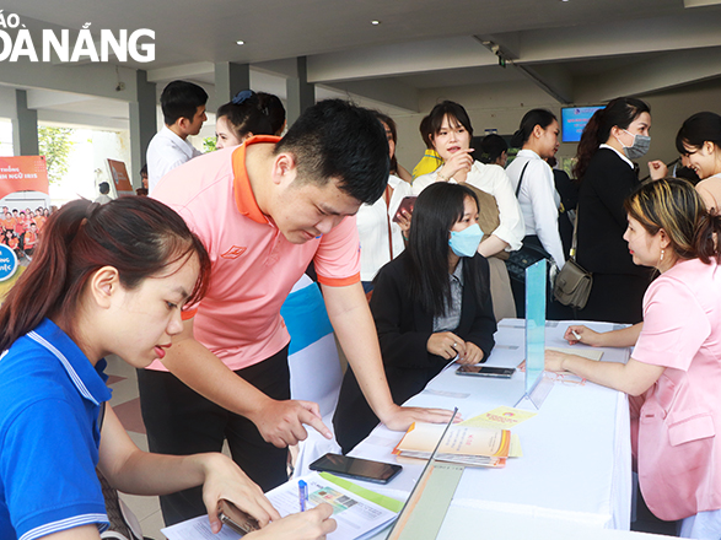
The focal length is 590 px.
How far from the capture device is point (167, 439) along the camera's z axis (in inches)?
54.2

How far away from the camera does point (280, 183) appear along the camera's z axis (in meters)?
1.04

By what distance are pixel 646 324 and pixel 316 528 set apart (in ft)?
3.44

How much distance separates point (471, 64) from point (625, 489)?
7546 mm

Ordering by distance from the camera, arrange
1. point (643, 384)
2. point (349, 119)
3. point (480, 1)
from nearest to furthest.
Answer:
1. point (349, 119)
2. point (643, 384)
3. point (480, 1)

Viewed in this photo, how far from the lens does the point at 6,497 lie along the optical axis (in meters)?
0.63

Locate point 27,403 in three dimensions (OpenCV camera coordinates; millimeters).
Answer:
(-351, 140, 630)

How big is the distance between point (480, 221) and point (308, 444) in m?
1.27

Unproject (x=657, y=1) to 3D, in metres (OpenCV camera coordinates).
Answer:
(2.77, -2.50, 5.41)

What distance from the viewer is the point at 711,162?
254 centimetres

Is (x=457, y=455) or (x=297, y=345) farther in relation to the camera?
(x=297, y=345)

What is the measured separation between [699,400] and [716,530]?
0.95ft

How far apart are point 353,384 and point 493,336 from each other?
53cm

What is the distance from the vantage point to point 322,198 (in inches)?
39.6

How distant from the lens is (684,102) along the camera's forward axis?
10178mm

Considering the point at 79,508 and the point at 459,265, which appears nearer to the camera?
the point at 79,508

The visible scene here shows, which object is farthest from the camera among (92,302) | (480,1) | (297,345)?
(480,1)

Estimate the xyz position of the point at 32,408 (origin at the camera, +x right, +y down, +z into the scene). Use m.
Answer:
(-0.35, 0.15, 0.63)

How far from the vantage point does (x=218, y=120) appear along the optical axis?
2.24 metres

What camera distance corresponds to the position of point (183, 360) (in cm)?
109

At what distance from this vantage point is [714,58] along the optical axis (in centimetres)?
820

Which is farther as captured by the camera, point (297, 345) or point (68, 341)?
point (297, 345)

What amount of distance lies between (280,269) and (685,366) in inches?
38.2
